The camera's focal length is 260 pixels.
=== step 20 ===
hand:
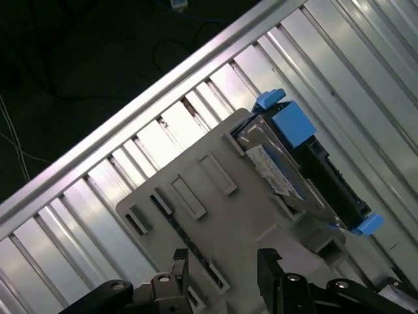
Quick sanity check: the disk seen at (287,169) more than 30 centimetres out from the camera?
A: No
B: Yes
A
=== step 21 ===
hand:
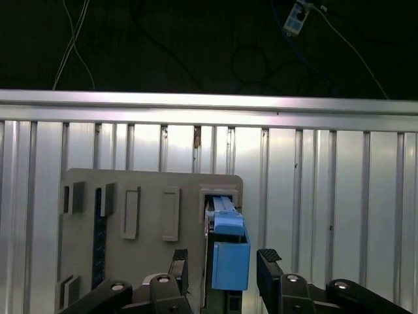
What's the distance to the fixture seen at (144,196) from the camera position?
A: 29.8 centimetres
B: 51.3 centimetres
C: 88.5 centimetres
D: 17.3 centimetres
A
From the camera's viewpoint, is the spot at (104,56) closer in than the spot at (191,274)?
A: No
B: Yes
A
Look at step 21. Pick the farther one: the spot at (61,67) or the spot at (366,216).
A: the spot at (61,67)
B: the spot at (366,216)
A
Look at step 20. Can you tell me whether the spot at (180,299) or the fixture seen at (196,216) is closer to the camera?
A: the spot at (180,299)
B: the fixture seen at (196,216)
A
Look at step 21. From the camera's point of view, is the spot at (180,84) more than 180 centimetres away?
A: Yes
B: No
B
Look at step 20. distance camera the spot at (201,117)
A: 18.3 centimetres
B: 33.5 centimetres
B
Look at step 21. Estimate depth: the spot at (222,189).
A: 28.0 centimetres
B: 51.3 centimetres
A
